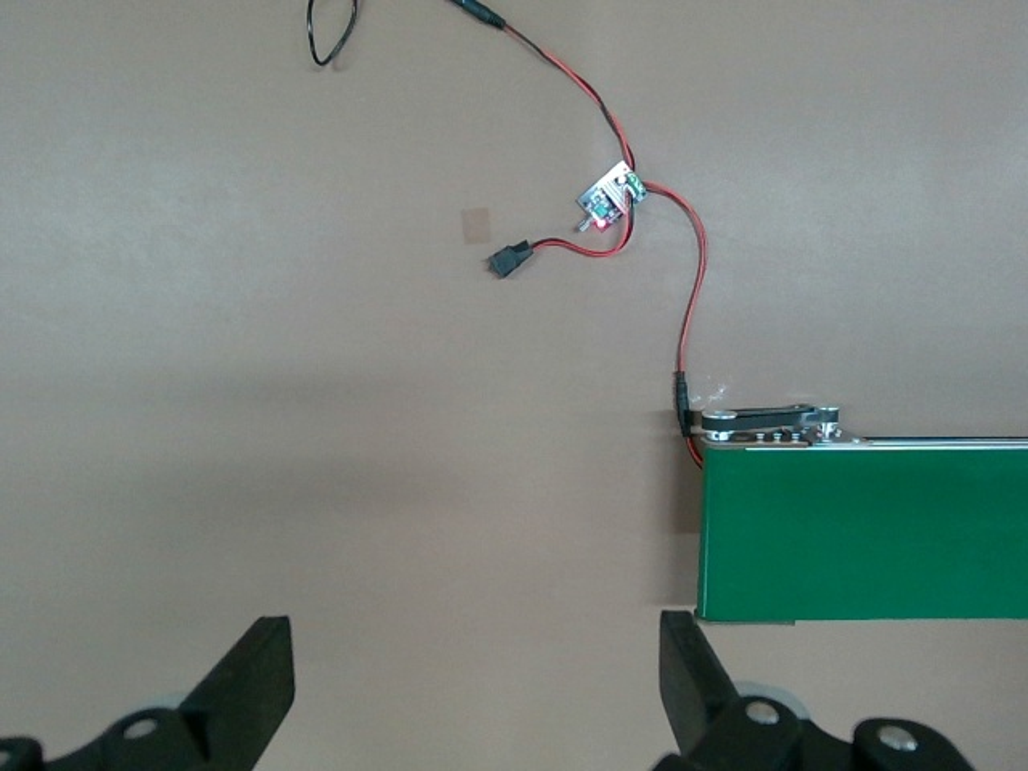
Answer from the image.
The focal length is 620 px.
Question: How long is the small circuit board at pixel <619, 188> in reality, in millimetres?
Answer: 63 mm.

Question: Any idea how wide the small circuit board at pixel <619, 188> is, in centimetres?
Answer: Probably around 3.4 cm.

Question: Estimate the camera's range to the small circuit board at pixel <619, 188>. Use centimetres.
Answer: 52.3 cm from the camera.

